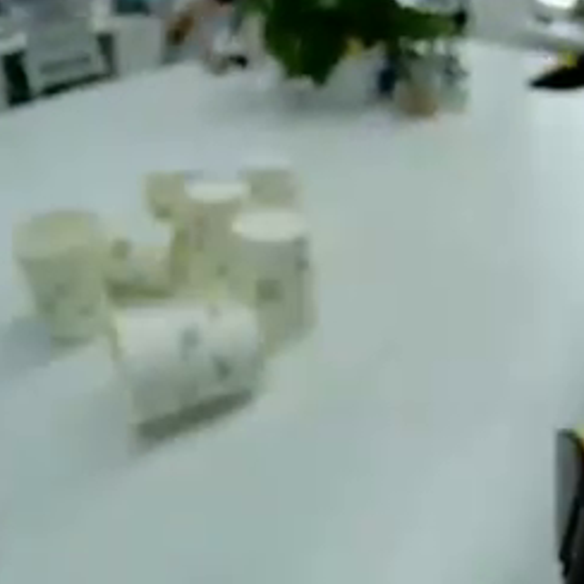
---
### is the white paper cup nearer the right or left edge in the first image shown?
Left.

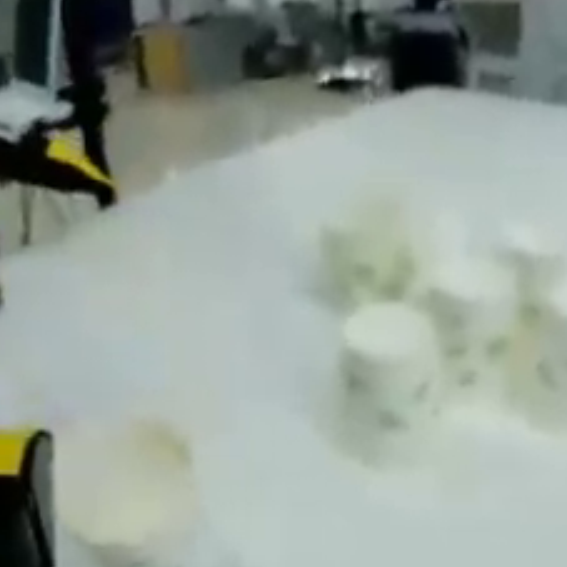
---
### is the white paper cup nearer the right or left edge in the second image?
Right.

